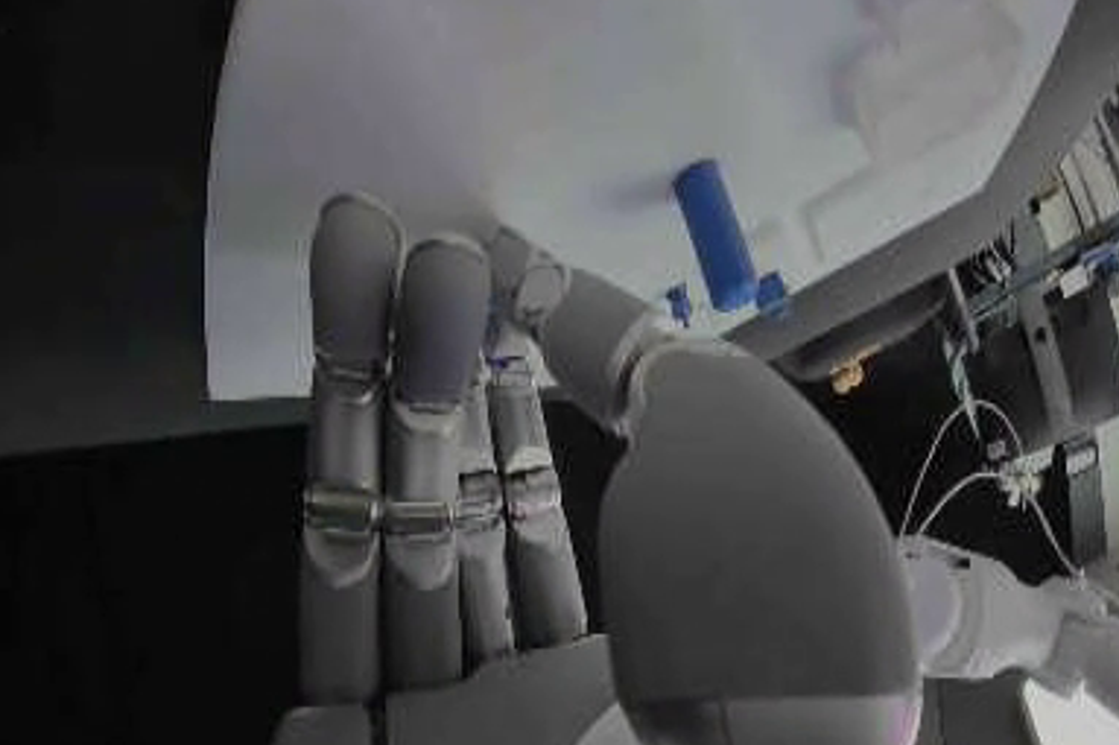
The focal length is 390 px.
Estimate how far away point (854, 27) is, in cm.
7.9
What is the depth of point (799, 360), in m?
1.292
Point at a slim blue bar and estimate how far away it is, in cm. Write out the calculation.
Position in the image: (711, 217)
Opposite edges: (692, 164), (739, 305)
Apparent span = √((739 − 692)² + (305 − 164)²) = 149 px
Real span ≈ 4.0 cm
Distance = focal length × real span ÷ apparent span = 390 × 4.0 ÷ 149 = 10.5 cm
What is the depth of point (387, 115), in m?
0.068
